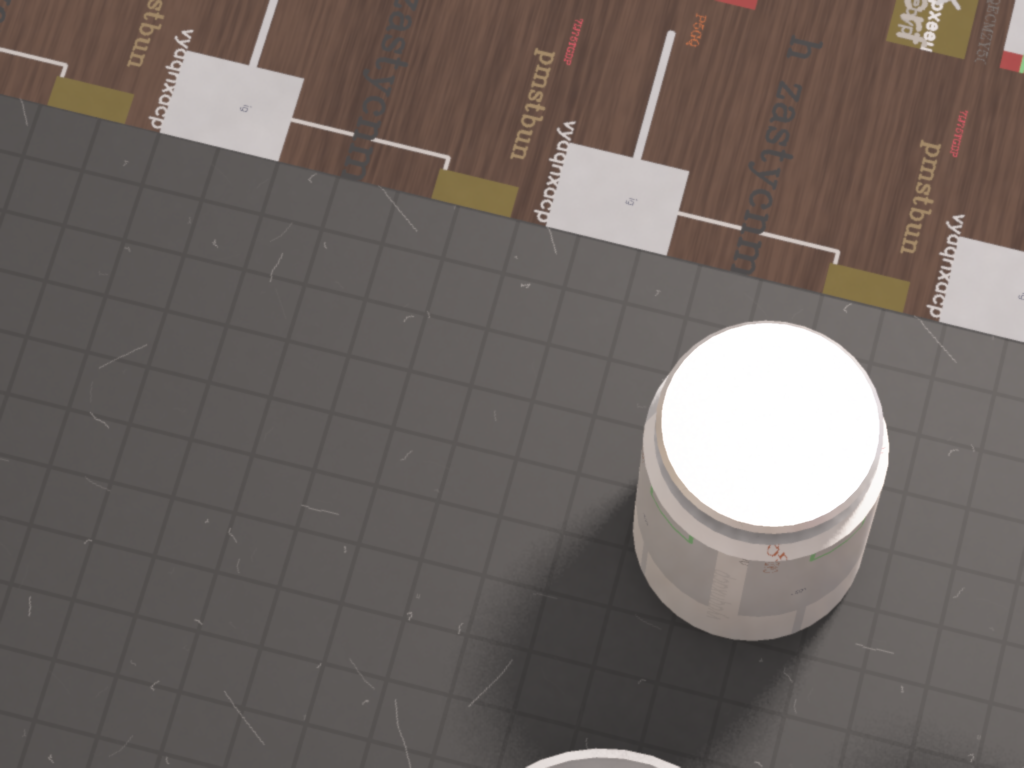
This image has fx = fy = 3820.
- the jar at (759, 480) camera distance (centimeters): 126
- measured depth of the spot at (751, 440) (centimeters): 126
- lens-to-spot at (755, 749) distance (centimeters): 134
- the spot at (899, 303) z distance from camera (centimeters): 226
- camera-to-spot at (796, 278) distance (centimeters): 226
